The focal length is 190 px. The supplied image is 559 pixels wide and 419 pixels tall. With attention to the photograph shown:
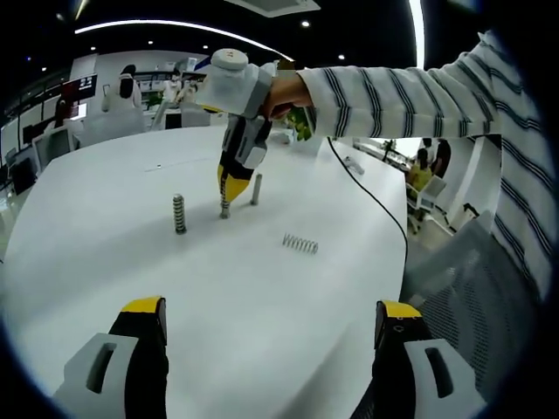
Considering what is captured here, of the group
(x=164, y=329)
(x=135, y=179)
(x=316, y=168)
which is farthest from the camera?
(x=316, y=168)

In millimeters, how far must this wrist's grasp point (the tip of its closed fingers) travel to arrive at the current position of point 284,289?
93

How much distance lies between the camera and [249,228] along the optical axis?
0.29 meters

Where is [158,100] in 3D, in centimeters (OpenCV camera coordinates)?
(-234.6, -233.7, 260.3)

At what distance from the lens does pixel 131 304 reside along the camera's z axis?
0.07 m

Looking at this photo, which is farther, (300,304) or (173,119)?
(173,119)

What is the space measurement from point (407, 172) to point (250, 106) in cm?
300.2

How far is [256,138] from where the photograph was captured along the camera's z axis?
197mm

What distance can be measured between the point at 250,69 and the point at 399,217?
0.55 metres

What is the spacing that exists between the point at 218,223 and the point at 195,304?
5.56 inches

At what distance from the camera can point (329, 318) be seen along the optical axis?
180 mm

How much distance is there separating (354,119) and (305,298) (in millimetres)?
228

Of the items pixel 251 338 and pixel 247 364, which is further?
pixel 251 338

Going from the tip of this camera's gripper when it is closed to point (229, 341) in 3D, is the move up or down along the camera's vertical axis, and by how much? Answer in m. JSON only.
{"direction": "down", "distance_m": 0.056}

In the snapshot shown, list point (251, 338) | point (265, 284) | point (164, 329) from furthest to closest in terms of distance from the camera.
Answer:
point (265, 284)
point (251, 338)
point (164, 329)

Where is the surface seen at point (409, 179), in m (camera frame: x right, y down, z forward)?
(1.883, -0.534, 2.070)

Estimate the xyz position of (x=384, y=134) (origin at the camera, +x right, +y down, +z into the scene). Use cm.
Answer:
(15.1, -11.4, 20.5)

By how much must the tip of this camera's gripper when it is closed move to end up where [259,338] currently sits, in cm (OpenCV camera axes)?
(-1.8, 5.7, 3.3)

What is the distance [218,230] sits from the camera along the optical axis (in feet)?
0.87

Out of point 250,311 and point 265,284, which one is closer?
point 250,311

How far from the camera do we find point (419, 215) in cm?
226.0

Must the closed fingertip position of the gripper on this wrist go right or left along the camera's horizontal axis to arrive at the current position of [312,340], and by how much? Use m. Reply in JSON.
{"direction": "right", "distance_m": 0.034}

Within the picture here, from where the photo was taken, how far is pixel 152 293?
0.15m

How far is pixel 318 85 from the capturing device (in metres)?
0.17

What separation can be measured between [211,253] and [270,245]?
8.4 cm

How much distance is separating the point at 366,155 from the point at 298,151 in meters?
1.08

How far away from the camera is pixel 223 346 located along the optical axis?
0.437 feet
